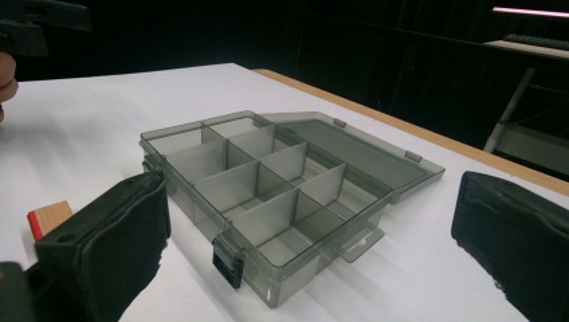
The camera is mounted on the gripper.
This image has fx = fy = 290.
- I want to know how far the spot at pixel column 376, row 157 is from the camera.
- About 363 mm
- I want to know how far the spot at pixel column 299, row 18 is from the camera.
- About 1368 mm
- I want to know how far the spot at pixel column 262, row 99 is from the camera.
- About 510 mm
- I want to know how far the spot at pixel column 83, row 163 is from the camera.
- About 293 mm
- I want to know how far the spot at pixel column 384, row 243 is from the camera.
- About 244 mm
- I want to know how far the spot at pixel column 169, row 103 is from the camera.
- About 449 mm
